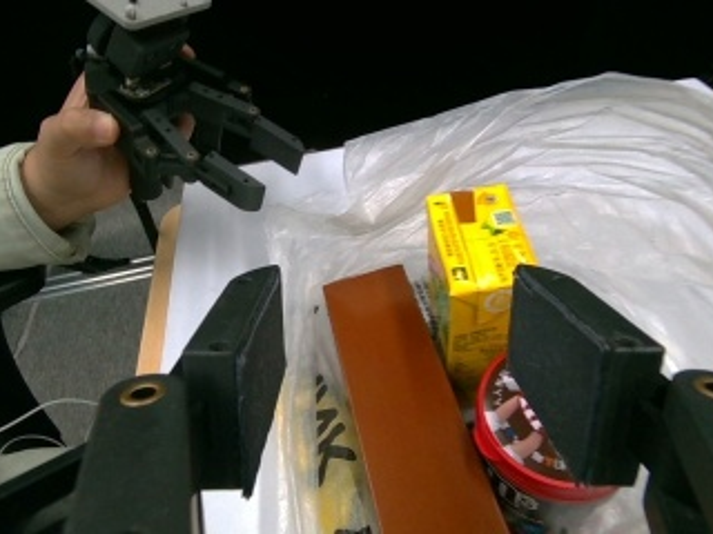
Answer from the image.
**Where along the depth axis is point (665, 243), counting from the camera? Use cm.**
33.1cm.

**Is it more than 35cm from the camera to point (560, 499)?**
Nope.

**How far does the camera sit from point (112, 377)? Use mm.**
1140mm.

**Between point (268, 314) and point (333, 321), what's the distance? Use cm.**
17.9cm.

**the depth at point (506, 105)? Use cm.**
24.2cm.

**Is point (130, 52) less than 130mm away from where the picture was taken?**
Nope.

